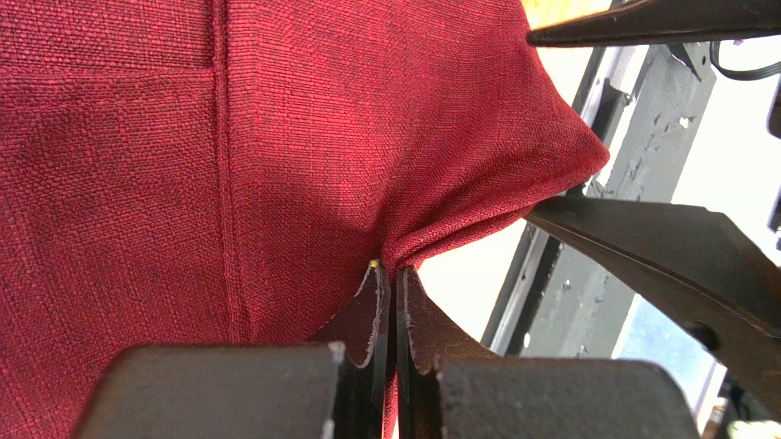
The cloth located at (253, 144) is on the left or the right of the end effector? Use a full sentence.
To line up with the cloth located at (253, 144), the gripper must shift left.

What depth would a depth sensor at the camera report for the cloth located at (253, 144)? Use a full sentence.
The depth of the cloth located at (253, 144) is 4.5 in.

